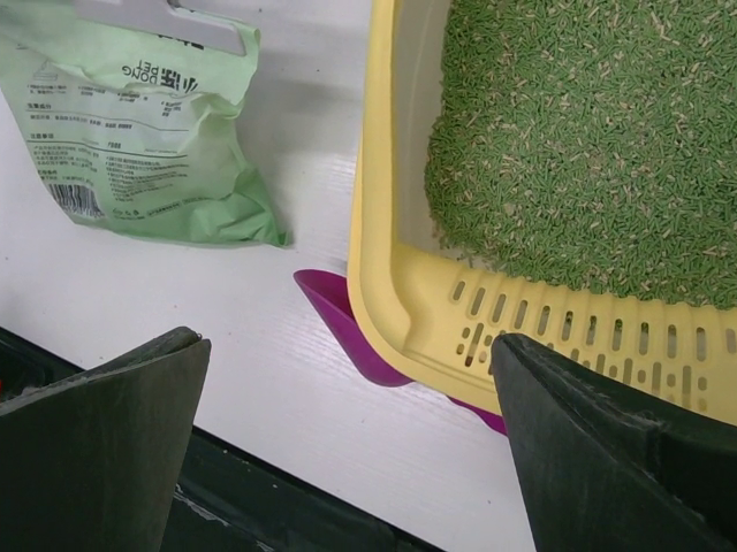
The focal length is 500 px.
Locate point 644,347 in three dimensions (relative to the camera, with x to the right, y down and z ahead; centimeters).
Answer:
(13.9, 3.6, 25.1)

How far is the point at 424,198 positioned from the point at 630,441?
304mm

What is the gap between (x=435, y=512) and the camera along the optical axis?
378 millimetres

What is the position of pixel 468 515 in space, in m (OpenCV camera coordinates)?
(0.074, 0.178, 0.369)

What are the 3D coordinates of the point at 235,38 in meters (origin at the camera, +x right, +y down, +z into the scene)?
(-0.085, -0.152, 0.314)

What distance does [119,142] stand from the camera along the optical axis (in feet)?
1.23

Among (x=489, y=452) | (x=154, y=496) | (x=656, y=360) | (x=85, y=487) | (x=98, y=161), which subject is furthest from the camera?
(x=98, y=161)

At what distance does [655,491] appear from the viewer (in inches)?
2.79

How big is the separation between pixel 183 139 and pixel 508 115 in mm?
226

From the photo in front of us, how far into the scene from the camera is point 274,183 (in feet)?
1.41

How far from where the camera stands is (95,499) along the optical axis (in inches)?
3.36

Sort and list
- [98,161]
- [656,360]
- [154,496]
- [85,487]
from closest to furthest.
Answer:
[85,487]
[154,496]
[656,360]
[98,161]

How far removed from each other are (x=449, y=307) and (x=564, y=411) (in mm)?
182

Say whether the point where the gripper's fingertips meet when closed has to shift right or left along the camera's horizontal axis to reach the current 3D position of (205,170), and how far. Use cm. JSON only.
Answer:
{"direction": "left", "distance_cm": 11.5}

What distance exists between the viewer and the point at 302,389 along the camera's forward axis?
41.9cm

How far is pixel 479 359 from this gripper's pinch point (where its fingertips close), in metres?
0.15

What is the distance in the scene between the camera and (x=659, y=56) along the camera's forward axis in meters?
0.30

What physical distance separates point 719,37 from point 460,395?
26.0 cm

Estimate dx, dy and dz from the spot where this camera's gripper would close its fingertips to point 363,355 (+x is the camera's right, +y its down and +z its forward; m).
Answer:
(0.002, 0.037, 0.193)

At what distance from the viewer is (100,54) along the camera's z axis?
364 mm

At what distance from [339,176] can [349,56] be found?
0.320ft

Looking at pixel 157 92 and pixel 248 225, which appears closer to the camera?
pixel 157 92

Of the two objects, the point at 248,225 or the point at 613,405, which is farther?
the point at 248,225

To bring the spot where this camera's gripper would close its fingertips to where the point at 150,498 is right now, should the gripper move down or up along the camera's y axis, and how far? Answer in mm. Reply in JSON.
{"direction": "down", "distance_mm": 32}

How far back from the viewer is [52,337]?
0.54 metres

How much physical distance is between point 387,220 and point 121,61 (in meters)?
0.25

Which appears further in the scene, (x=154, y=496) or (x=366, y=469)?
(x=366, y=469)
